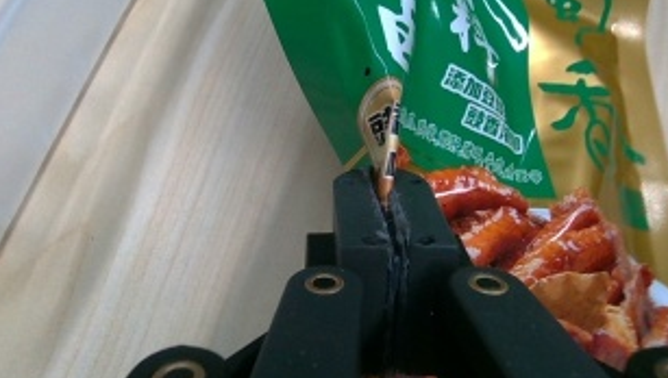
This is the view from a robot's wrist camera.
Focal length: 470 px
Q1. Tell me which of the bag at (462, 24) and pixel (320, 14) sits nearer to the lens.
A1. pixel (320, 14)

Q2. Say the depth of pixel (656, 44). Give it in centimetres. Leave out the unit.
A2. 19.1

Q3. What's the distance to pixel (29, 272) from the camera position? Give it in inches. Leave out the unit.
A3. 5.2

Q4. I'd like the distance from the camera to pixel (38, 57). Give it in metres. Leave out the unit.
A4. 0.121

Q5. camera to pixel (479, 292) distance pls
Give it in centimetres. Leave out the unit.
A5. 6.9

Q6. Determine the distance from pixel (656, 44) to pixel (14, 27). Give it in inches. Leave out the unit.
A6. 9.6

